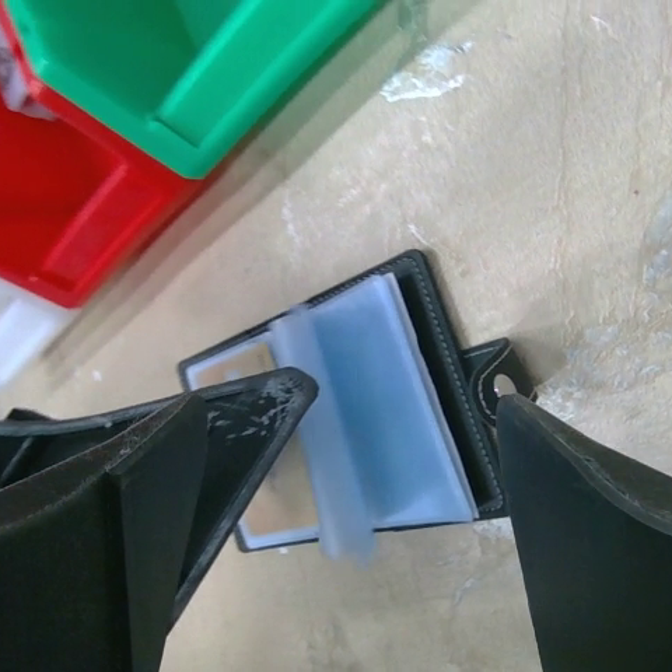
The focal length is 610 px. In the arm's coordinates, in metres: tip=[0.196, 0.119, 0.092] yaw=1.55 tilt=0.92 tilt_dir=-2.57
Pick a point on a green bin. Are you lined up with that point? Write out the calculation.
Green bin: pixel (154, 48)
Going straight down, the gripper lands at: (485, 358)
Error right in the image: about -0.135 m
Error up in the image: about 0.118 m
Image right, in the arm's axes = (cos(yaw), sin(yaw)) = (cos(1.55), sin(1.55)) = (0.021, 1.000)
Image up, in the arm's axes = (-sin(yaw), cos(yaw)) = (-1.000, 0.021)
Move = error right * image right + error up * image up = -0.135 * (0.021, 1.000) + 0.118 * (-1.000, 0.021) = (-0.121, -0.133) m
New position = tip + move = (0.196, 0.119) + (-0.121, -0.133) = (0.075, -0.014) m
Distance to move = sqrt((-0.121)^2 + (-0.133)^2) = 0.180 m
Lined up (within 0.02 m)? 0.180 >= 0.02, so no
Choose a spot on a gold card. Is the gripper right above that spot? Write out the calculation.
Gold card: pixel (282, 510)
Going straight down, the gripper lands at: (485, 358)
Error right in the image: about -0.099 m
Error up in the image: about -0.084 m
Image right, in the arm's axes = (cos(yaw), sin(yaw)) = (cos(1.55), sin(1.55)) = (0.021, 1.000)
Image up, in the arm's axes = (-sin(yaw), cos(yaw)) = (-1.000, 0.021)
Move = error right * image right + error up * image up = -0.099 * (0.021, 1.000) + (-0.084) * (-1.000, 0.021) = (0.082, -0.101) m
New position = tip + move = (0.196, 0.119) + (0.082, -0.101) = (0.278, 0.018) m
Distance to move = sqrt(0.082^2 + (-0.101)^2) = 0.130 m
Lined up (within 0.02 m)? 0.130 >= 0.02, so no
